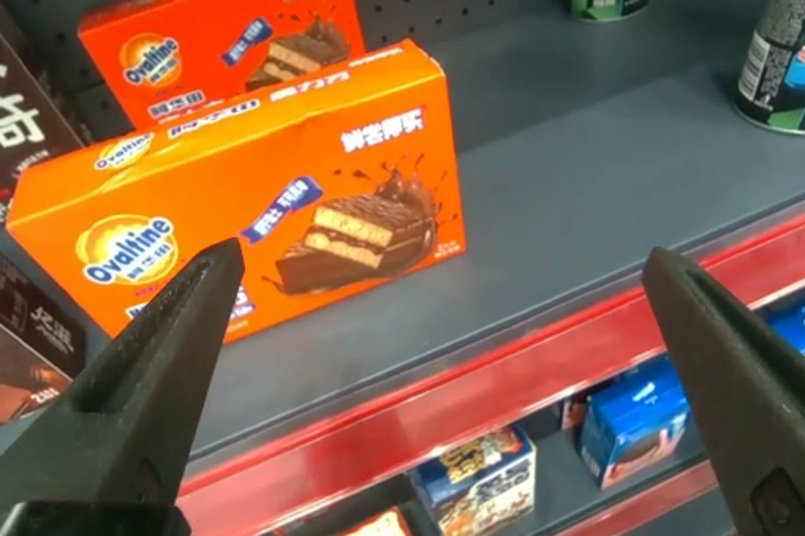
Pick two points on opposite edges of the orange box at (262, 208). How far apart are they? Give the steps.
Real size ≈ 17.5 cm
Edge pixels: (53, 279), (452, 145)
Size in the image = √((452 - 53)² + (279 - 145)²) = 421 px
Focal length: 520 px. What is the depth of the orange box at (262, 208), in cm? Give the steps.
Depth = focal length × real size / size in the image = 520 × 17.5 / 421 = 21.6 cm
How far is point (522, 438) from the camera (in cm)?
48.0
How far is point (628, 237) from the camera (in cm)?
27.0
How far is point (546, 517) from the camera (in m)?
0.586
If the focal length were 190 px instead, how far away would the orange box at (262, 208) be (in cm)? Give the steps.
Depth = focal length × real size / size in the image = 190 × 17.5 / 421 = 7.9 cm
